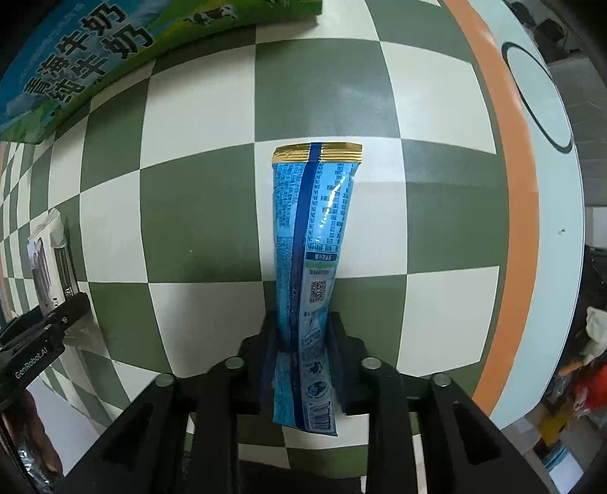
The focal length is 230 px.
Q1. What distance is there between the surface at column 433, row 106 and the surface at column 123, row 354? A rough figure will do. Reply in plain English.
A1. Around 0.28 metres, point to point.

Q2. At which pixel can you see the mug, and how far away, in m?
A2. I don't see a mug.

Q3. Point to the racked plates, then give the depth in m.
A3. I don't see any racked plates in this image.

